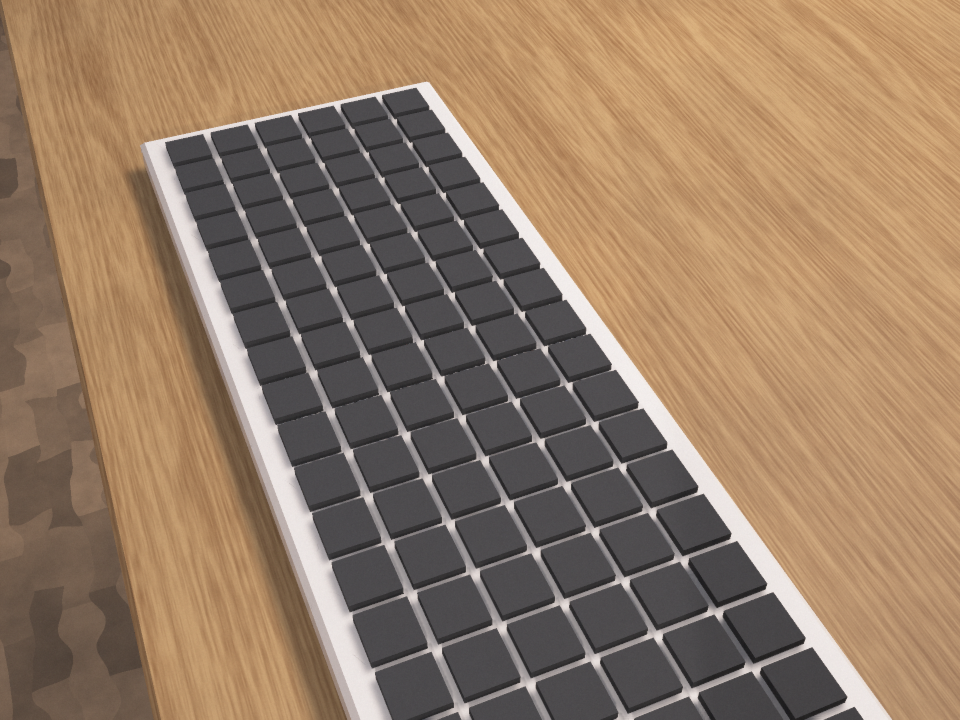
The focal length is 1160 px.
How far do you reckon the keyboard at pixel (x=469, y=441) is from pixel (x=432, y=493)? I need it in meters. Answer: Approximately 0.022m
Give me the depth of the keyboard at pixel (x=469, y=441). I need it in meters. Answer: Approximately 0.364m
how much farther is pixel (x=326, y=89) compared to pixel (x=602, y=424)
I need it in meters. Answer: Approximately 0.173m
